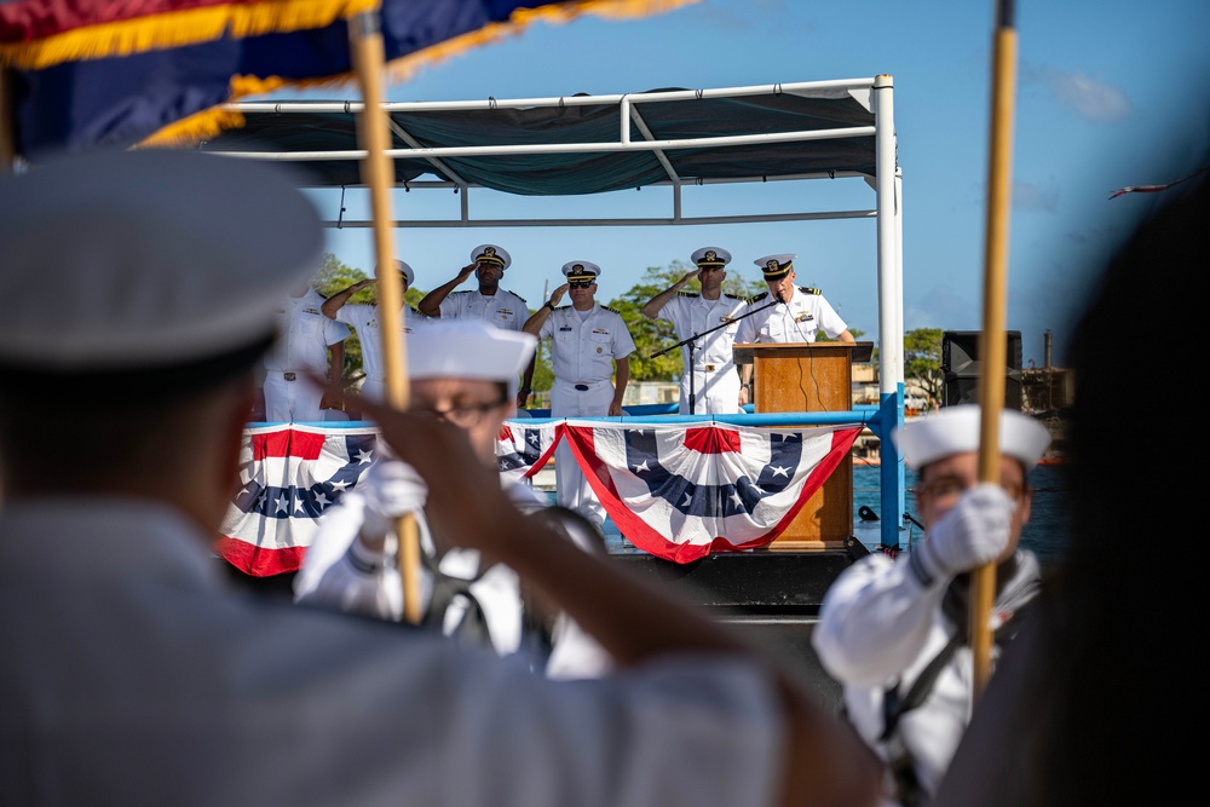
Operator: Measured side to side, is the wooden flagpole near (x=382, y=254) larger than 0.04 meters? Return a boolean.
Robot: False
